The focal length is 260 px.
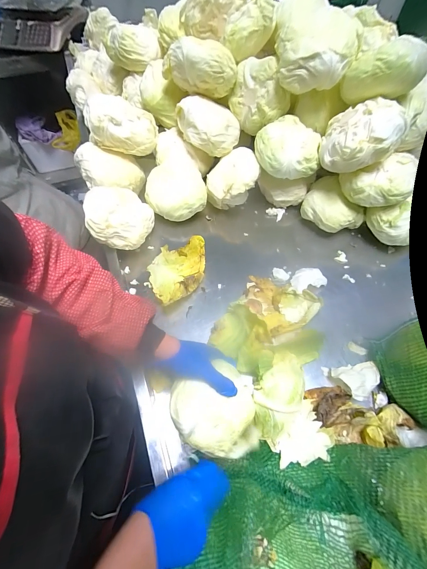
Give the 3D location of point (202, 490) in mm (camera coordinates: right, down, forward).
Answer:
(-14, 257, 319)

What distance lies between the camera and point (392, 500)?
0.300 meters

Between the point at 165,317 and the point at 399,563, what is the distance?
45.3cm

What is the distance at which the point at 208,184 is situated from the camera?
62.2 cm

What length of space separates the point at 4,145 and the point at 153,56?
3.004ft

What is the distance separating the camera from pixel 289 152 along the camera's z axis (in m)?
0.532

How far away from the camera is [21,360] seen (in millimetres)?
196

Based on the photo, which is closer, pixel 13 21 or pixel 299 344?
pixel 299 344

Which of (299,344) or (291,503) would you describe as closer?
(291,503)

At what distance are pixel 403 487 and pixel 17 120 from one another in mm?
1986

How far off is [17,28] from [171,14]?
0.868 metres

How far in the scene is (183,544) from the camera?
0.952 ft

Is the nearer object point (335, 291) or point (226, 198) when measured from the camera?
point (335, 291)

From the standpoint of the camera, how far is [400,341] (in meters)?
0.417

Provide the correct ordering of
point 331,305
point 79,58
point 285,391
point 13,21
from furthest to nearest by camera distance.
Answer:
1. point 13,21
2. point 79,58
3. point 331,305
4. point 285,391

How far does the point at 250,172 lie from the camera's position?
585 mm

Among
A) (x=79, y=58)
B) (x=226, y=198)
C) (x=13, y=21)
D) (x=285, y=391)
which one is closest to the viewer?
(x=285, y=391)

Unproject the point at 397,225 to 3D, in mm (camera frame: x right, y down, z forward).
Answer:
(386, -124, 536)

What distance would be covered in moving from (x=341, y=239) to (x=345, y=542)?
0.549m

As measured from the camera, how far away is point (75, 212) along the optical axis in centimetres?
144.5

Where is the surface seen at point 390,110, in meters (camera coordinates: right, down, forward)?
(0.302, -0.297, 0.436)

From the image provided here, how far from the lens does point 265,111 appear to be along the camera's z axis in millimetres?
568

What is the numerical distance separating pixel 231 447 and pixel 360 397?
23.1cm
